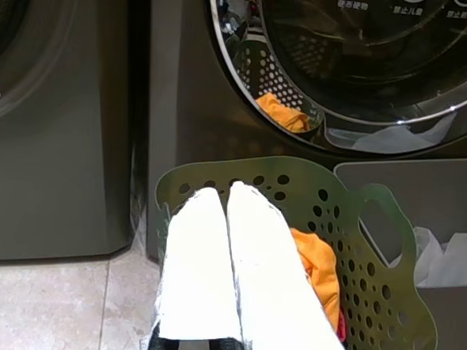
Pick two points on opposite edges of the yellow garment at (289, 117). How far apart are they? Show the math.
True size ≈ 9.7 cm
Endpoints: (258, 98), (309, 130)
Apparent size = √((309 − 258)² + (130 − 98)²) = 60 px
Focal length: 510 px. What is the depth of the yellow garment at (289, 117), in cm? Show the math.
Distance from the camera = focal length × true size ÷ apparent size = 510 × 9.7 ÷ 60 = 82.5 cm
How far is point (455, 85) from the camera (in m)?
0.768
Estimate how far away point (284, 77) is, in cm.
74.1
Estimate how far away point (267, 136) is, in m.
0.815
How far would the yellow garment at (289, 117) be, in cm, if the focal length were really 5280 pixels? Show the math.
Distance from the camera = focal length × true size ÷ apparent size = 5280 × 9.7 ÷ 60 = 853.6 cm
